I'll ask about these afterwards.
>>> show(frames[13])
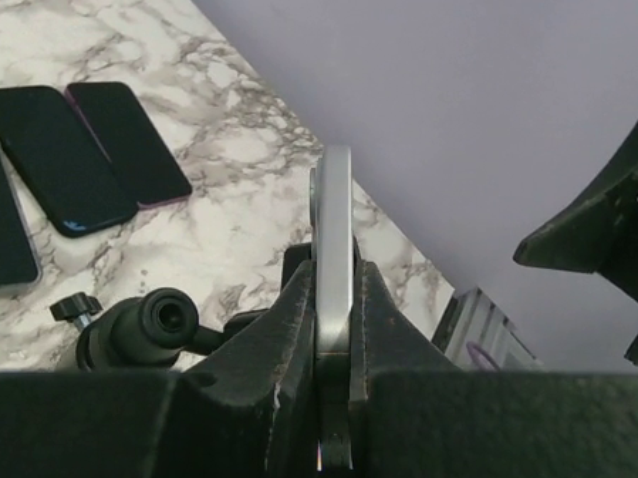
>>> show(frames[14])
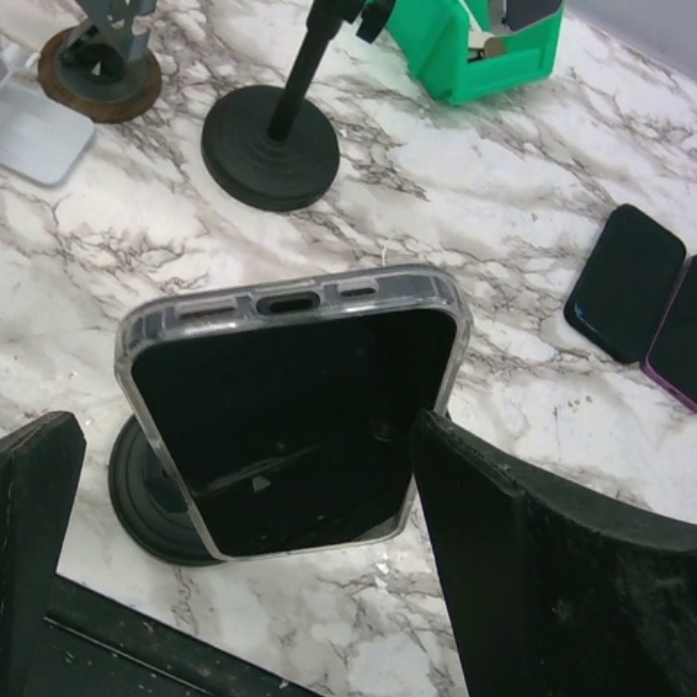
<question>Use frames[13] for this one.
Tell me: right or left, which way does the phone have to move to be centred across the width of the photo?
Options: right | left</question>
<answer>right</answer>
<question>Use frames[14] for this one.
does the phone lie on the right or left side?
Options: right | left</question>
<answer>right</answer>
